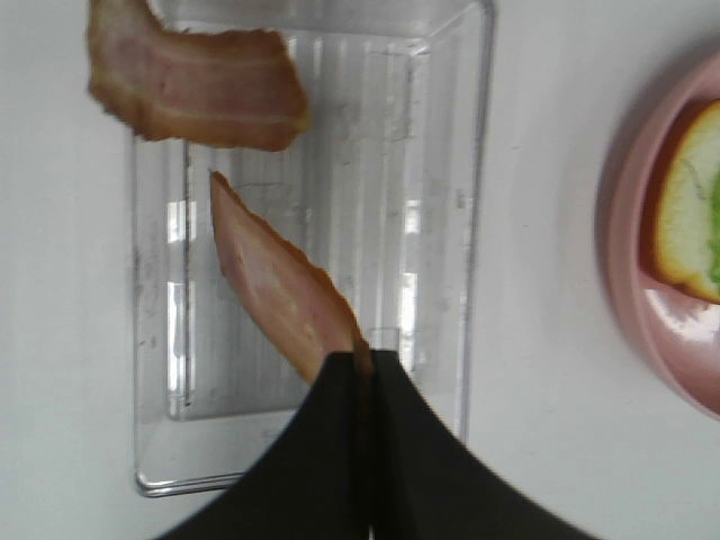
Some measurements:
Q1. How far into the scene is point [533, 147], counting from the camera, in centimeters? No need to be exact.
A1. 28 centimeters

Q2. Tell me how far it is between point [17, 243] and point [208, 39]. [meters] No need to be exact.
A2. 0.12 meters

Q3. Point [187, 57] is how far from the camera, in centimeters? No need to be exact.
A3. 23 centimeters

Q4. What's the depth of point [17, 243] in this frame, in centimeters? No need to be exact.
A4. 23 centimeters

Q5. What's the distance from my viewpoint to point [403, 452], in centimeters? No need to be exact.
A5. 8 centimeters

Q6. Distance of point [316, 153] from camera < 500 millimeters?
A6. yes

